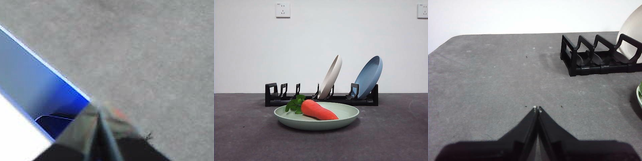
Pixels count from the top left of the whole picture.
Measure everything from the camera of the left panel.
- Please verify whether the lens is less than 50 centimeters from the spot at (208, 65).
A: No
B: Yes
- B
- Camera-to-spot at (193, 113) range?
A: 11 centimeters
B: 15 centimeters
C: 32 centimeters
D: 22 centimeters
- C
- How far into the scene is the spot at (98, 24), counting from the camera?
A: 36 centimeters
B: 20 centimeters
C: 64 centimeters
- A
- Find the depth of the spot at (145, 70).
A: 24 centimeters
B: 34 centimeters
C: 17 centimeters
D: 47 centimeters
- B
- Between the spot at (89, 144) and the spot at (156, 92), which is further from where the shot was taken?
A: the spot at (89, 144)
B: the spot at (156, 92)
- B
